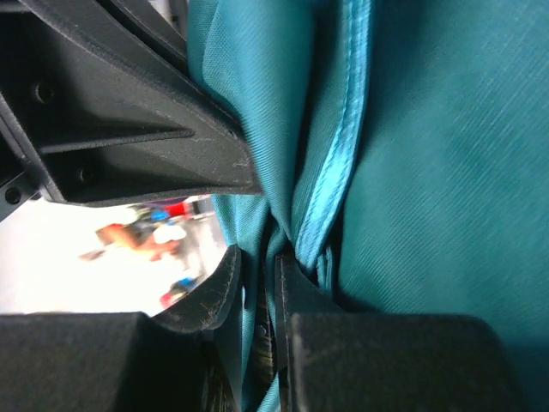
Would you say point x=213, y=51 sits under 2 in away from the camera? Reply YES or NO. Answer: NO
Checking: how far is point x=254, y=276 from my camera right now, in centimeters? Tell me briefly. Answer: The distance between the lens and point x=254, y=276 is 12.9 cm.
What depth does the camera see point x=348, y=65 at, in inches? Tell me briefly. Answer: Point x=348, y=65 lies at roughly 3.0 in from the camera.
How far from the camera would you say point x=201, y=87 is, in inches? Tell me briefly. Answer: Along the camera's viewing axis, point x=201, y=87 is 4.2 in out.
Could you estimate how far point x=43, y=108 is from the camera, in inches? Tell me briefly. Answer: The depth of point x=43, y=108 is 4.3 in.
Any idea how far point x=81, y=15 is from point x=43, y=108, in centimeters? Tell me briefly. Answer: Point x=81, y=15 and point x=43, y=108 are 3.6 cm apart.
